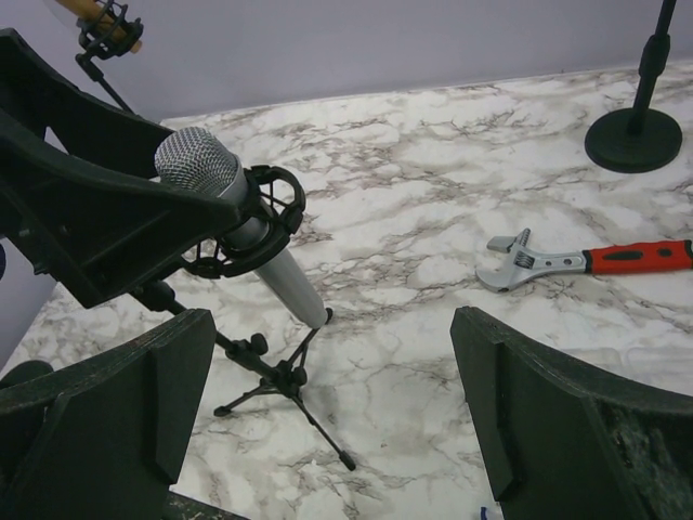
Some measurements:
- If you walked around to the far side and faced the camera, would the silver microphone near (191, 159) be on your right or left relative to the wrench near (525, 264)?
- right
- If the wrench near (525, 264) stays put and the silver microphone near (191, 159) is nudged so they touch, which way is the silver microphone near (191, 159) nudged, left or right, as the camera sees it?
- right
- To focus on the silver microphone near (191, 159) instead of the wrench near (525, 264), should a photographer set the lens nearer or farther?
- nearer
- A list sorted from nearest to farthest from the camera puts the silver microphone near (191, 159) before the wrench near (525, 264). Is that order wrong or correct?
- correct
